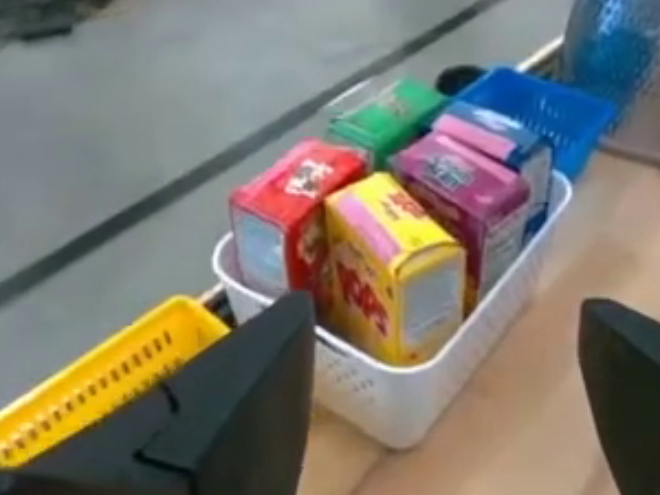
Which is the closer of the two, pixel (161, 155) or pixel (493, 269)? Reply in plain English.
Answer:
pixel (493, 269)
Check whether the distance from the camera to pixel (210, 368) is below 0.06 metres.
Answer:
No
Is pixel (23, 51) nearer the camera than pixel (5, 298) is?
Answer:
No
Of the two, pixel (161, 115) and pixel (273, 196), which one is farther back? Reply in plain English.
Answer:
Pixel (161, 115) is farther.
What distance separates pixel (5, 298) from pixel (493, 269), in metres? Reply in plain English.
Answer:
Around 1.57 metres.
Quick check: how far is pixel (161, 155) from pixel (210, 368), in metres? Reply in plain English.
Answer:
I get 2.08 metres.
